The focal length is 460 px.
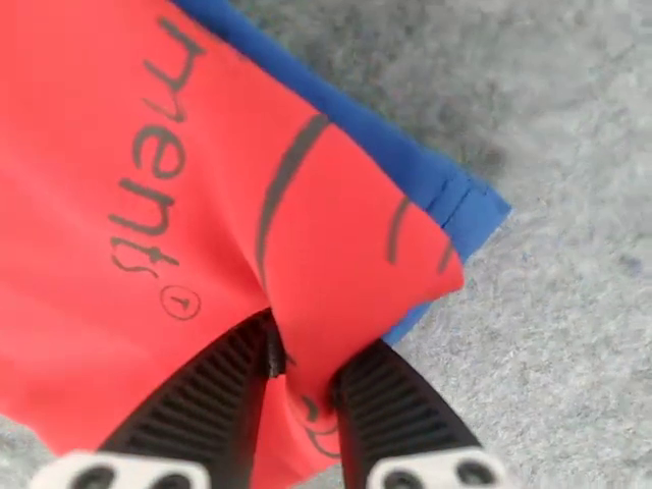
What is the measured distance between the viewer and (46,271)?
5.77 inches

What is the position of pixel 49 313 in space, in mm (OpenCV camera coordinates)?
(-94, 22, 151)

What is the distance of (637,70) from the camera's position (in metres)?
0.151

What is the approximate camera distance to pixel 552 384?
202 mm

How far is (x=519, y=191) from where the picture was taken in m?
0.168

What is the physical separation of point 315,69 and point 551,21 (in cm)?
7.7

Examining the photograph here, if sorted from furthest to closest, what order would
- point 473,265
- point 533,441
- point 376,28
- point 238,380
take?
1. point 533,441
2. point 473,265
3. point 376,28
4. point 238,380

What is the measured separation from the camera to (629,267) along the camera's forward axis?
0.586 ft

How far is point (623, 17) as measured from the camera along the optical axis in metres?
0.145

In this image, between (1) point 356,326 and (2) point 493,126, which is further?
(2) point 493,126

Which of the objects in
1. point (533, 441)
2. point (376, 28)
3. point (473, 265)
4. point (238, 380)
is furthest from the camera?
point (533, 441)

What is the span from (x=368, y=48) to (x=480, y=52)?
0.120ft

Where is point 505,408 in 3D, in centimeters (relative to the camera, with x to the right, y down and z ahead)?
(7.6, 7.3, 20.8)

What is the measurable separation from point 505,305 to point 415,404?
0.107 meters

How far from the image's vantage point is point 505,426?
21.2 centimetres

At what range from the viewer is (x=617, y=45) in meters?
0.148

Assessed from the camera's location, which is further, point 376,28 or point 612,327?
point 612,327

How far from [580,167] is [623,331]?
76 mm

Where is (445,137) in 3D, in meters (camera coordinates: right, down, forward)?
(0.038, -0.038, 0.161)

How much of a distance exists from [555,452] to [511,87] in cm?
17.0

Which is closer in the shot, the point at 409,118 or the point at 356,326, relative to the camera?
the point at 356,326

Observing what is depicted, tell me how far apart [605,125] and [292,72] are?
0.109 metres

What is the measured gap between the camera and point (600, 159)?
16.3 centimetres
